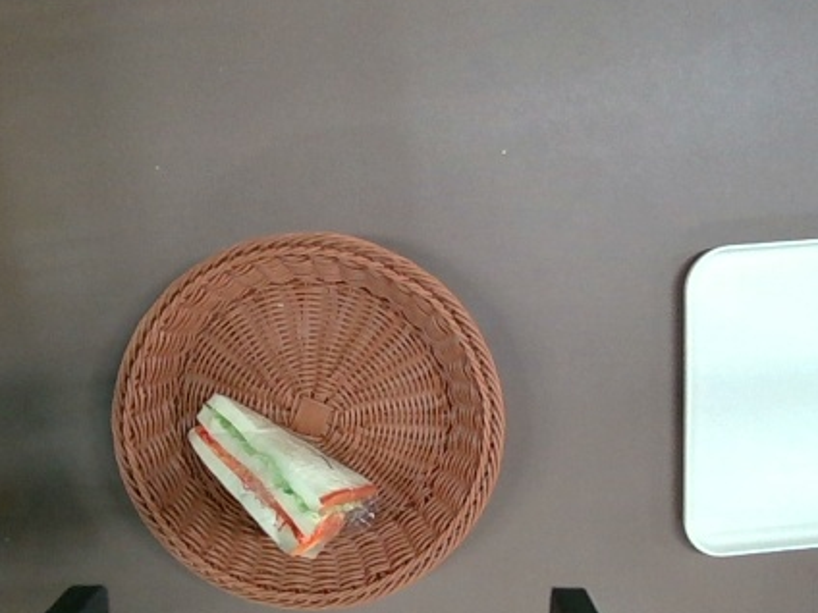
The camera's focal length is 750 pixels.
Question: The basket — how wide is it in reality?
A: 122.6 cm
B: 29.0 cm
C: 252.2 cm
D: 59.6 cm
Answer: B

